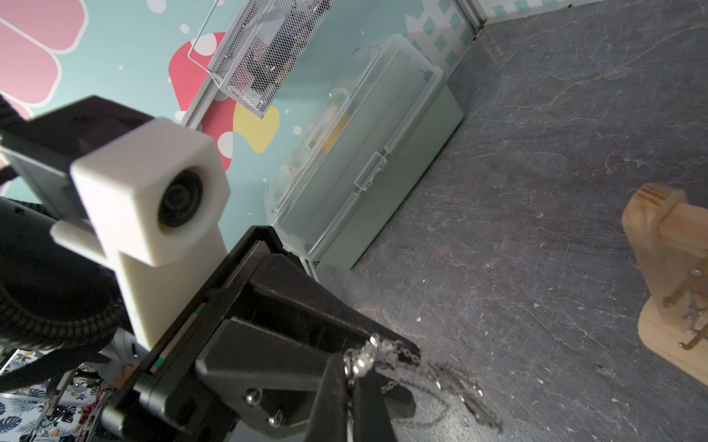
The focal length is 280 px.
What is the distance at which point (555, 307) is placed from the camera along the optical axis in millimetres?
326

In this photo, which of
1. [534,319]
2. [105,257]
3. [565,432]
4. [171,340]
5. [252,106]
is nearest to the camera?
[105,257]

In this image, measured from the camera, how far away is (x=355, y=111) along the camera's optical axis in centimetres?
50.4

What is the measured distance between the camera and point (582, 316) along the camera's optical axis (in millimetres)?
305

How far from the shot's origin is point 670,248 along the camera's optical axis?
155 millimetres

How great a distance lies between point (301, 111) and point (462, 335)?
54.8 centimetres

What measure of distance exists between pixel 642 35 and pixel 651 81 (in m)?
0.084

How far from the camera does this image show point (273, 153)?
0.671 meters

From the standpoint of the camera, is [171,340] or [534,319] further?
[534,319]

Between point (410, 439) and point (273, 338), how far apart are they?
363 millimetres

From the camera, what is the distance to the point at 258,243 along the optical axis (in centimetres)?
15.6

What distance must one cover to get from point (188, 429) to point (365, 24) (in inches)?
28.78

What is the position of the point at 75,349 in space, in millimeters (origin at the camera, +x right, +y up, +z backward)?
(-155, -67, -150)

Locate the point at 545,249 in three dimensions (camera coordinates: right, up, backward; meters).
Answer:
(0.242, -0.034, -0.359)

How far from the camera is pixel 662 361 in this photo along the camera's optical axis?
0.252 m

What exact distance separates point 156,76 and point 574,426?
0.805 m

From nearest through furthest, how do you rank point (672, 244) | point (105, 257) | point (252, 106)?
point (105, 257) < point (672, 244) < point (252, 106)

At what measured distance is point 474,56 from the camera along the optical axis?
0.641 meters

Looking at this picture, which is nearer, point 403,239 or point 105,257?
point 105,257

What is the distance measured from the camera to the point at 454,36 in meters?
0.726

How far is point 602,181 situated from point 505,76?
28.9cm

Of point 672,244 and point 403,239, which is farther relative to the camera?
point 403,239

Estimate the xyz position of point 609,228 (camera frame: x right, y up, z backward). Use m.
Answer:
(0.288, -0.008, -0.320)
